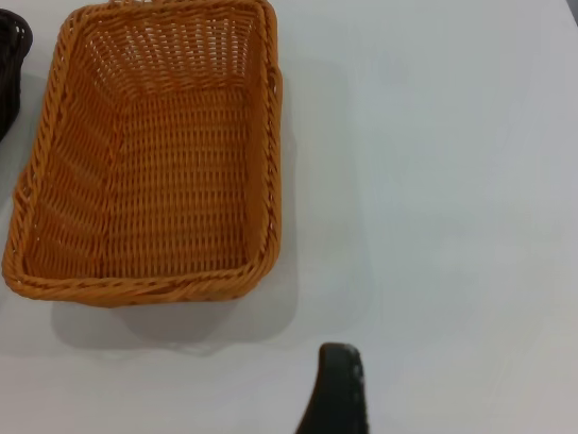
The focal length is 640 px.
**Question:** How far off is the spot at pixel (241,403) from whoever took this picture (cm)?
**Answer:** 48 centimetres

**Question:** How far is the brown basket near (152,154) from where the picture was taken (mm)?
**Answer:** 606 millimetres

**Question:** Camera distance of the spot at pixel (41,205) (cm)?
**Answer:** 50 centimetres

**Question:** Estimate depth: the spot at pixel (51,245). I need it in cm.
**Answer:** 50 centimetres

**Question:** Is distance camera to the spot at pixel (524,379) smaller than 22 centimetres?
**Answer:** No

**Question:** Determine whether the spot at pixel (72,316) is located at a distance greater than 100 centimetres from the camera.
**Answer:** No

